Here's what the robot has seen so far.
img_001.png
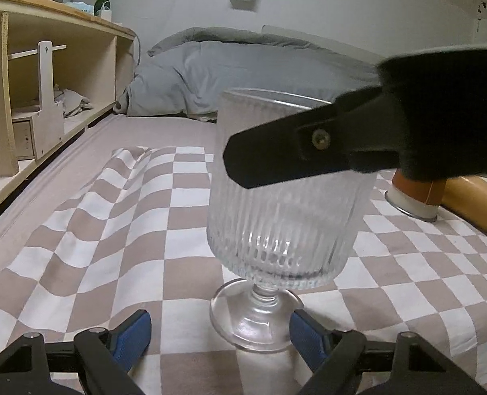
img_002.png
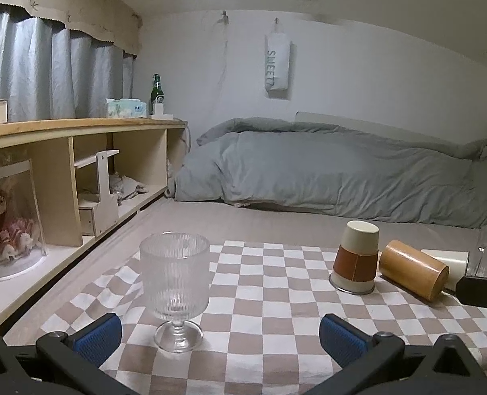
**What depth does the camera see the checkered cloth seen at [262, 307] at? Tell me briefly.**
Depth: 15.6 inches.

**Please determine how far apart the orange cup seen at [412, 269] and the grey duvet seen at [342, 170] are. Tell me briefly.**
About 32.3 inches.

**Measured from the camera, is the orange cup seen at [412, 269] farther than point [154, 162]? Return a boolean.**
false

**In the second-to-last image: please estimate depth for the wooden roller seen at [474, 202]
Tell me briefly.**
13.6 inches from the camera.

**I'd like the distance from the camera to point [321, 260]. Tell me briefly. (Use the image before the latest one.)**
It's roughly 4.4 inches from the lens.

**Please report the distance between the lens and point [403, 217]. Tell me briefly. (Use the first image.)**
Roughly 12.9 inches from the viewpoint.

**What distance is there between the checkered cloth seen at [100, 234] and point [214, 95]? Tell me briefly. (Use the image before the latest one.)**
It's about 29.5 inches.

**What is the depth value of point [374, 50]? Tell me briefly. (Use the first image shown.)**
Looks like 53.2 inches.

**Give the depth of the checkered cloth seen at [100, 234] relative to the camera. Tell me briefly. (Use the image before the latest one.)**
10.8 inches, roughly.

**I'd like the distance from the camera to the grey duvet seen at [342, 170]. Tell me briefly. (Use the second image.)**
It's about 47.8 inches away.

